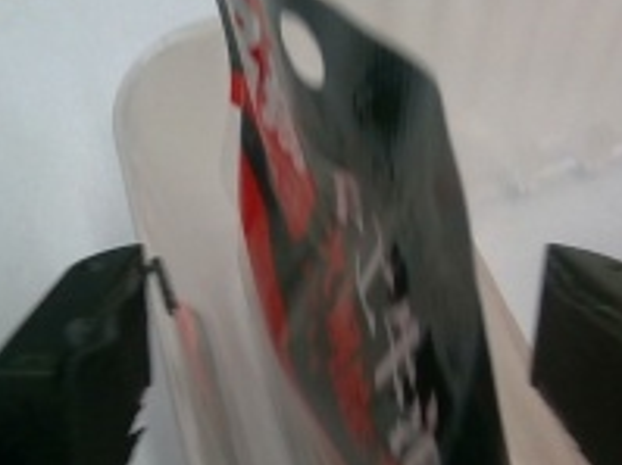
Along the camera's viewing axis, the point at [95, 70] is 278 millimeters out.
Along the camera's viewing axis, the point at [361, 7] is 161 millimeters out.
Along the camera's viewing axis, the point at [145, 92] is 147 millimeters out.
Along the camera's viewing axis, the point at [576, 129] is 226 millimeters out.
